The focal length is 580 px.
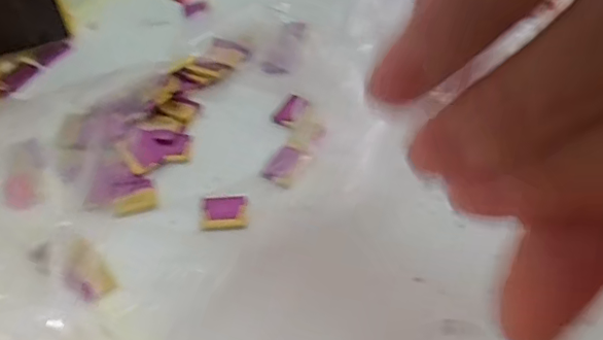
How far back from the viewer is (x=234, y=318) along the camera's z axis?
1.480 feet

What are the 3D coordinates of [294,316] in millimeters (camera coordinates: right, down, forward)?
(-5, 114, 451)

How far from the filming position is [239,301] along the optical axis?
0.460 metres

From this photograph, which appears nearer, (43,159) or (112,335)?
(112,335)

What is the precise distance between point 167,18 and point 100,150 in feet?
0.720

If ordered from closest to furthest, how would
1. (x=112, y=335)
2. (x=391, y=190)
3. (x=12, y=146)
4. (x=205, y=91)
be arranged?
1. (x=112, y=335)
2. (x=391, y=190)
3. (x=12, y=146)
4. (x=205, y=91)

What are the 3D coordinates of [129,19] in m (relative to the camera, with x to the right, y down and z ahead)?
(-0.208, -0.182, 0.698)

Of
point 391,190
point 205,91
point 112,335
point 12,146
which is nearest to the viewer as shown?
point 112,335

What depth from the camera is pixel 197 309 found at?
45.6 centimetres

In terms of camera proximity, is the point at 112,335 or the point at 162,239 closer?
the point at 112,335

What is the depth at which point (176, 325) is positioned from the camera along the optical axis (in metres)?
0.448

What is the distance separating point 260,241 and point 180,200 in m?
0.088

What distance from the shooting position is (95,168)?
0.541 m

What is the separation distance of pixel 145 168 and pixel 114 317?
14.8 centimetres

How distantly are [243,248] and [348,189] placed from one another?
0.102 metres

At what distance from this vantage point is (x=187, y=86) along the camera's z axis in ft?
1.977

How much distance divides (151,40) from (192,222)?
0.849ft

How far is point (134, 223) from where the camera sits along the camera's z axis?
0.504 meters

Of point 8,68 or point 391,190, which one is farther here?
point 8,68

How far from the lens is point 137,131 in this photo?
0.555 m

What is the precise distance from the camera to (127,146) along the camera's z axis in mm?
546

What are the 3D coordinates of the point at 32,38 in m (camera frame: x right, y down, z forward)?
(-0.303, -0.148, 0.650)

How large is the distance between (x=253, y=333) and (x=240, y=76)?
0.942 feet
